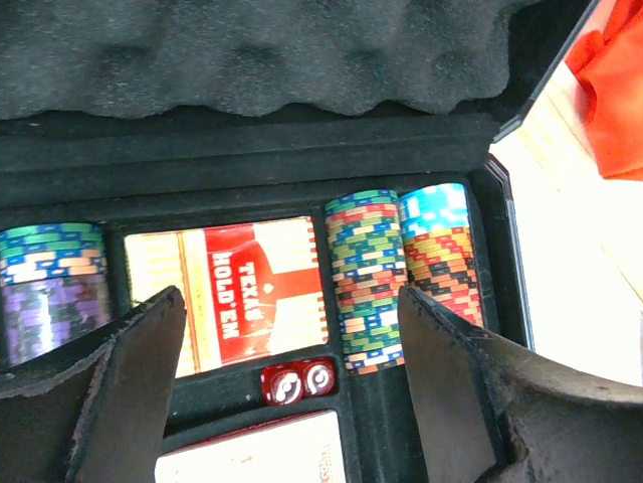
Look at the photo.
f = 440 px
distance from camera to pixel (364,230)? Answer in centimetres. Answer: 21.9 centimeters
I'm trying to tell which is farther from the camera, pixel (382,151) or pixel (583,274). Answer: pixel (583,274)
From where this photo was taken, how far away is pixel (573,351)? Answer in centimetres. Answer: 33.2 centimeters
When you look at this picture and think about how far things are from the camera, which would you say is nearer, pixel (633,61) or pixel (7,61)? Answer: pixel (7,61)
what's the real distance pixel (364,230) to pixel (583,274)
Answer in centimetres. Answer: 21.8 centimeters
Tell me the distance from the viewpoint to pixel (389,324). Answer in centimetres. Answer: 21.8 centimeters
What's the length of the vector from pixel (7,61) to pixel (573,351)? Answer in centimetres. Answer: 37.9 centimeters
